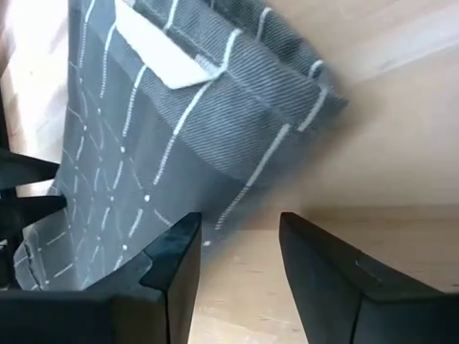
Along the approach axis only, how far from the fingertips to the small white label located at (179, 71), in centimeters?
I'd say 1.2 centimeters.
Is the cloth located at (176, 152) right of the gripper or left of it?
Left, that's it.
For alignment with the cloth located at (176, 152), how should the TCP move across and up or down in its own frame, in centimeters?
You'd move 2.4 centimeters left and 2.3 centimeters up.
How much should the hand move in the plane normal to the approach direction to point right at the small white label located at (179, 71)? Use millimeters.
Move 22 millimeters left and 50 millimeters up.
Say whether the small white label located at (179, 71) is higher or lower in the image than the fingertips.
The small white label located at (179, 71) is higher in the image.
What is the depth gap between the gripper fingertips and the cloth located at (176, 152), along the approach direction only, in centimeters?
It's 1.0 centimeters.
